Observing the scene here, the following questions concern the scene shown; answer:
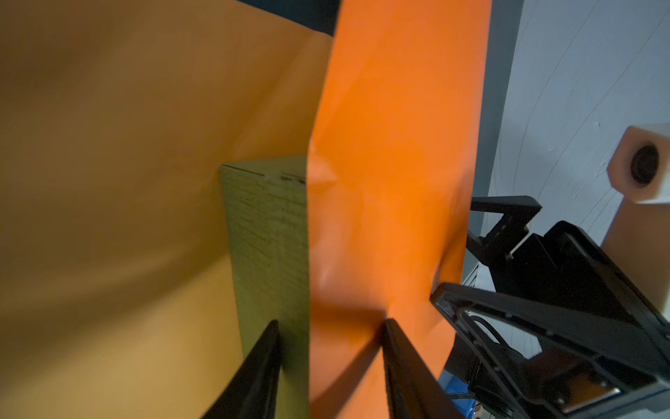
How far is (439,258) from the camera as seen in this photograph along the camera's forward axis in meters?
0.128

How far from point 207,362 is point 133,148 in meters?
0.102

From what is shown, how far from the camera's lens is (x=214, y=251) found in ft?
0.369

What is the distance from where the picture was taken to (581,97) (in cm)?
46.3

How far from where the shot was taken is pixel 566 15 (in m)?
0.456

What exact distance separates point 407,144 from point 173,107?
8.9cm

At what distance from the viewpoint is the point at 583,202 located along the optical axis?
0.489m

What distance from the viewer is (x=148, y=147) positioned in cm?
8.8

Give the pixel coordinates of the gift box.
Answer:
(267, 247)

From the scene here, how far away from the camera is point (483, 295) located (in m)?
0.121

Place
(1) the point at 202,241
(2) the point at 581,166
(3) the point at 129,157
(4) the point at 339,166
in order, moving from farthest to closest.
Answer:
(2) the point at 581,166
(1) the point at 202,241
(3) the point at 129,157
(4) the point at 339,166

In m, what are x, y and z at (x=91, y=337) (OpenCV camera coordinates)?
(-0.088, 0.046, 0.086)

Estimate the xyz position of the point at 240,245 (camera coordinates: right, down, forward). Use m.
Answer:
(-0.040, 0.018, 0.103)

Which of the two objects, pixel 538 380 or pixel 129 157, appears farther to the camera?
pixel 538 380

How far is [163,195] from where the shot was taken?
0.094 metres

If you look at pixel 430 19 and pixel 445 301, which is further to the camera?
pixel 445 301

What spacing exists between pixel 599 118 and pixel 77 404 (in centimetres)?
74.8

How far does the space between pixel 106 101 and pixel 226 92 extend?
0.041 metres
